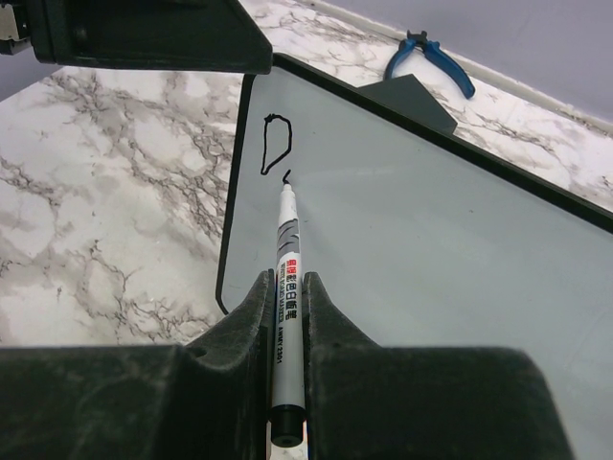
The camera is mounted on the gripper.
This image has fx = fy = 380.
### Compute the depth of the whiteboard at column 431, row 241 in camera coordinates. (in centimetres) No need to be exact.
18 centimetres, roughly.

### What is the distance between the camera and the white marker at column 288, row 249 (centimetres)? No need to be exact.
15 centimetres.

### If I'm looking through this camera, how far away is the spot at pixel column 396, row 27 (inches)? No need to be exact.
Approximately 23 inches.

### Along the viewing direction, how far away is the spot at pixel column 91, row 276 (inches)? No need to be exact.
Estimated at 13 inches.

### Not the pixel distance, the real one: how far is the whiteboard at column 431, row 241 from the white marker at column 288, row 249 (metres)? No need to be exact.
Straight line: 0.07 metres.

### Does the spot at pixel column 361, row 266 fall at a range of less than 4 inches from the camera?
no

